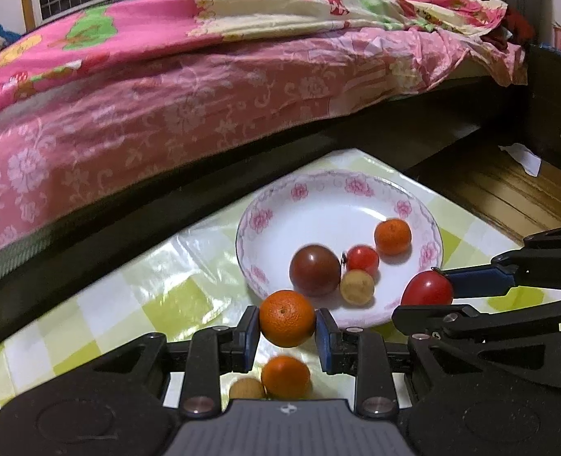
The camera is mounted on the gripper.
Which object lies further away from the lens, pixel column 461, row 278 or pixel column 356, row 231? Pixel column 356, row 231.
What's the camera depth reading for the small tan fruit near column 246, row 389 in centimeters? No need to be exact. 18 centimeters.
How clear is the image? The image is fairly sharp and evenly lit, with darker areas in the background.
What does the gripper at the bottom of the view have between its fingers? A round orange fruit-like object
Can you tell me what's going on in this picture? A black robotic gripper holds a round orange object near a floral-rimmed plate of small round fruit-like items on a patterned surface, with another dark mechanical part at the right and pink floral fabric behind.
